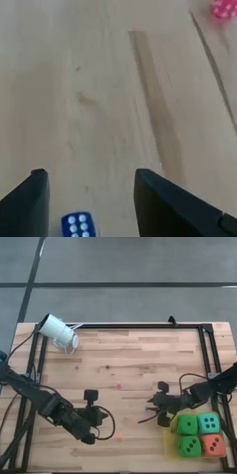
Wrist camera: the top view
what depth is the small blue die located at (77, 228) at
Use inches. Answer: 6 in
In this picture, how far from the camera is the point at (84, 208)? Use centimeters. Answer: 16 cm
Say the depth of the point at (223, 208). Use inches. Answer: 7 in
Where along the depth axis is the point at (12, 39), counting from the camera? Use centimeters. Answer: 21 cm
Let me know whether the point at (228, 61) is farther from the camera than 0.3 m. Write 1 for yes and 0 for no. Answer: 0
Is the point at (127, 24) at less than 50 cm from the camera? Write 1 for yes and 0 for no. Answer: 1
